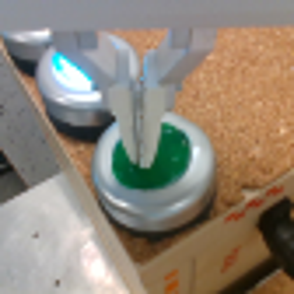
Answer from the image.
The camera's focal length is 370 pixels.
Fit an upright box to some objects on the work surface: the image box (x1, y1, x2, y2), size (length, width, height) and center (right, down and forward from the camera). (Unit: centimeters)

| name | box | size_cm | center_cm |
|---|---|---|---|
| silver round push light | [91, 112, 217, 234] | [6.5, 5.8, 3.8] | [0.5, 1.8, 20.5] |

